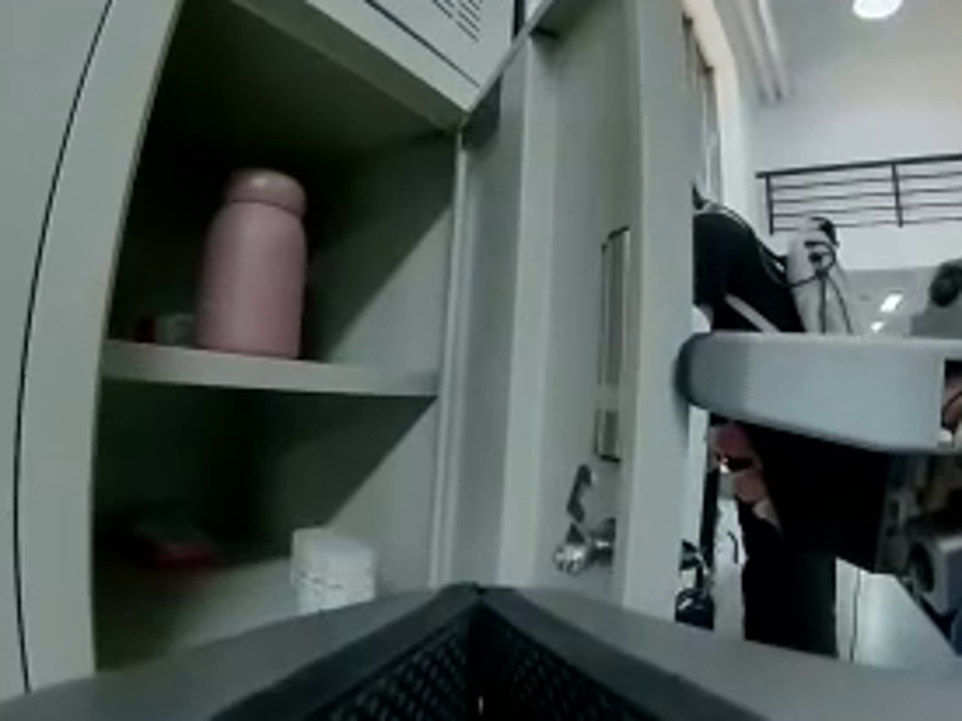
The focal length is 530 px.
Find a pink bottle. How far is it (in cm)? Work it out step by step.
Location: (253, 264)
Edge pixels: (205, 256), (306, 268)
Size in pixels = sqrt((306 - 205)^2 + (268 - 256)^2) = 102 px
Actual size: about 7.2 cm
Depth = focal length * actual size / size in pixels = 530 * 7.2 / 102 = 37.4 cm
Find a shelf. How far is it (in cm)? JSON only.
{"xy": [253, 369], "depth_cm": 31.3}
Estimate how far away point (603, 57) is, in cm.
24.3
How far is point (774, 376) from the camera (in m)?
0.141
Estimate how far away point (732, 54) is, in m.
5.261
